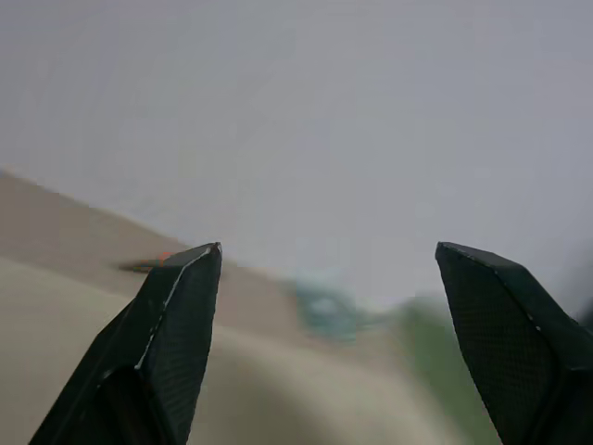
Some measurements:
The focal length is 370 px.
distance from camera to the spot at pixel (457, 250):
0.091 m
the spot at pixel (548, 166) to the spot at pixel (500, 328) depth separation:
0.714 m
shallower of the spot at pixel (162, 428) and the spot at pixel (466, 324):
the spot at pixel (162, 428)
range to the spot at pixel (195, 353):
0.078 m
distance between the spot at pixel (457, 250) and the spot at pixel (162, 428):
0.075 m
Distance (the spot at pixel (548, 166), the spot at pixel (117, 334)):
0.937 m
